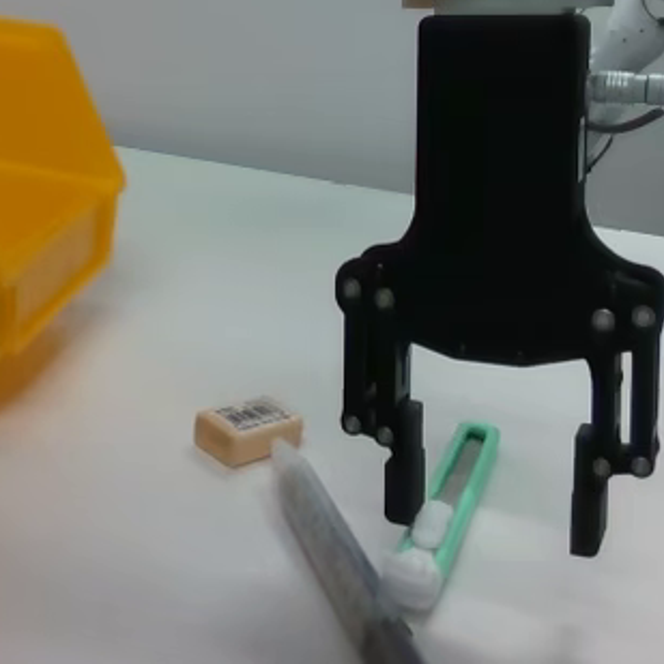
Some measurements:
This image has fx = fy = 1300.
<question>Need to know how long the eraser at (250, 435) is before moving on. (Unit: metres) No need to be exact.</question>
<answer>About 0.04 m.</answer>
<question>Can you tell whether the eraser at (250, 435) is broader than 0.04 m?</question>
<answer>No.</answer>
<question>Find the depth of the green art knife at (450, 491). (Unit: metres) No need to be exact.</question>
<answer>About 0.43 m.</answer>
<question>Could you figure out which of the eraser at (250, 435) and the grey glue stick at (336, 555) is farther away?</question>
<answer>The eraser.</answer>
